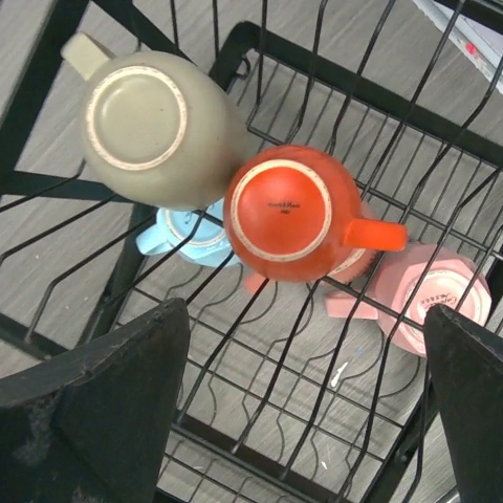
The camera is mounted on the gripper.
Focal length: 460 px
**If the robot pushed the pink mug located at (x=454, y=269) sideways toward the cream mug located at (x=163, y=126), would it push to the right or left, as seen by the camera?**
left

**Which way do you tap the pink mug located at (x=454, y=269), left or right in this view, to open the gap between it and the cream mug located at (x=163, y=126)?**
right

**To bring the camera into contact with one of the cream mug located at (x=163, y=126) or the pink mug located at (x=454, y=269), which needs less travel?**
the cream mug

